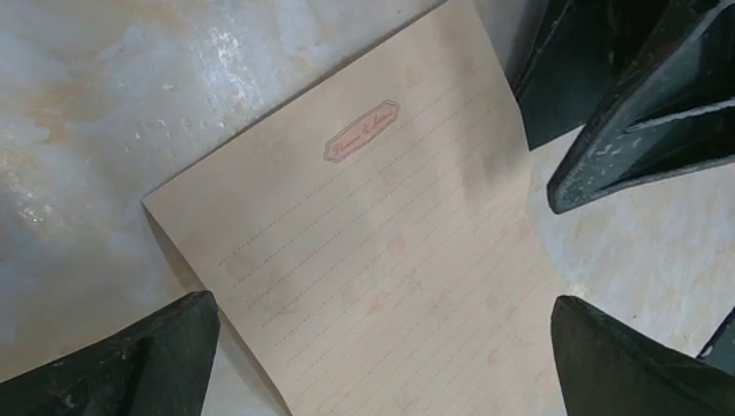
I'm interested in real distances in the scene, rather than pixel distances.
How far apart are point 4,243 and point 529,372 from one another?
0.236 meters

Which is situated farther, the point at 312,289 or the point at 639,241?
the point at 639,241

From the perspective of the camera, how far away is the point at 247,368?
18.6 cm

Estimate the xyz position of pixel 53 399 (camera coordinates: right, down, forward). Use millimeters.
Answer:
(-44, 26, 80)

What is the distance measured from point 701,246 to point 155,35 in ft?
1.271

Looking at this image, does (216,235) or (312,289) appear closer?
(216,235)

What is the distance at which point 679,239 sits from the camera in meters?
0.377

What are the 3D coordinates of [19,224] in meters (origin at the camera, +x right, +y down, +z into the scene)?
(-0.084, 0.004, 0.142)

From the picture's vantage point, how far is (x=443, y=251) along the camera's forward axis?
0.774 ft

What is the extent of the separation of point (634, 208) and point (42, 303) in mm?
300

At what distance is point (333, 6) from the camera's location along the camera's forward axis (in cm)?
18.9

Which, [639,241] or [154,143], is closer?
[154,143]

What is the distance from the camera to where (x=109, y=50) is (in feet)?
0.491

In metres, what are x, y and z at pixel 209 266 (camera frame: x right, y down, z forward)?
(-0.047, 0.018, 0.174)

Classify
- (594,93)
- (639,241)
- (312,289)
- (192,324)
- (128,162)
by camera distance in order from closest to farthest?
(192,324) < (128,162) < (312,289) < (594,93) < (639,241)

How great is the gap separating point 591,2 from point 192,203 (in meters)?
0.178

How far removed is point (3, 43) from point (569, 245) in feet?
0.825

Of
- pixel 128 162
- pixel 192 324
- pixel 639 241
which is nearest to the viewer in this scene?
pixel 192 324

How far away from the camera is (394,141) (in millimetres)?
212

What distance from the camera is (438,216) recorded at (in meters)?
0.231

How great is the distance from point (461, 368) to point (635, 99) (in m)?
0.133

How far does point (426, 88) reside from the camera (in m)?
0.219

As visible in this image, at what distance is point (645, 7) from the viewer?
232mm
